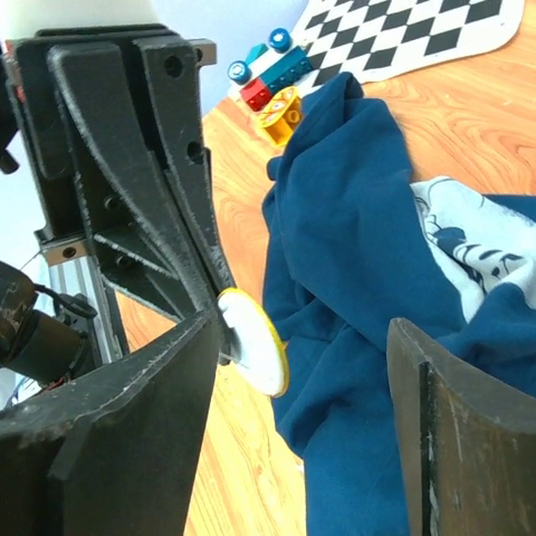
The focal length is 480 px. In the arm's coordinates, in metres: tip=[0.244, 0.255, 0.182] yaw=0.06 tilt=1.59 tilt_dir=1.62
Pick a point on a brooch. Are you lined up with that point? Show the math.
Brooch: pixel (256, 341)
Where the gripper would land, going straight down: (461, 475)
Gap right in the picture ≈ -0.025 m
Gap up in the picture ≈ 0.006 m
Picture right, in the arm's axes = (cos(yaw), sin(yaw)) = (cos(0.06), sin(0.06)) = (0.998, 0.060)
Picture up, in the arm's axes = (-sin(yaw), cos(yaw)) = (-0.060, 0.998)
Move = gap right × picture right + gap up × picture up = -0.025 × (0.998, 0.060) + 0.006 × (-0.060, 0.998) = (-0.025, 0.004) m
New position = tip + move = (0.244, 0.255) + (-0.025, 0.004) = (0.219, 0.259) m
Distance to move = √((-0.025)² + 0.004²) = 0.025 m
Lined up (within 0.02 m)? 0.025 ≥ 0.02, so no
